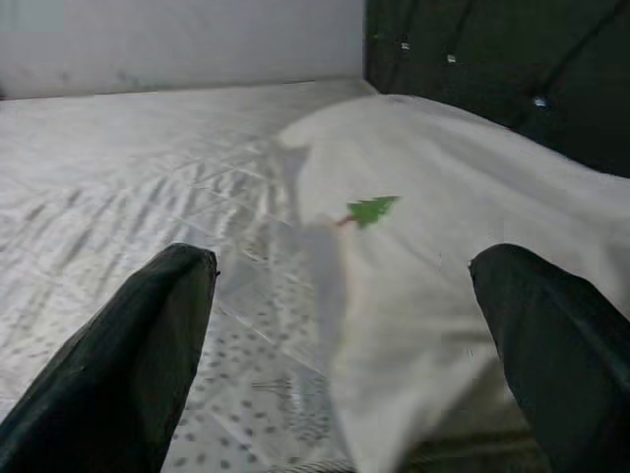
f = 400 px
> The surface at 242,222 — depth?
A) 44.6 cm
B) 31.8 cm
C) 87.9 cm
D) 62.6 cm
D)
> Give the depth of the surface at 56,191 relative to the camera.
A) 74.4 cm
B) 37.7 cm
A)
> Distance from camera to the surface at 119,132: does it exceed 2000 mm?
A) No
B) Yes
A)
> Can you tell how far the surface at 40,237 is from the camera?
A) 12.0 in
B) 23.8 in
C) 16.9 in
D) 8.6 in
B)
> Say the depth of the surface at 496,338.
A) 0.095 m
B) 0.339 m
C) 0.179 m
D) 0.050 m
A)
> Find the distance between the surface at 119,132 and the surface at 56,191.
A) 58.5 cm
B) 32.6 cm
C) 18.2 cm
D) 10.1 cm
B)
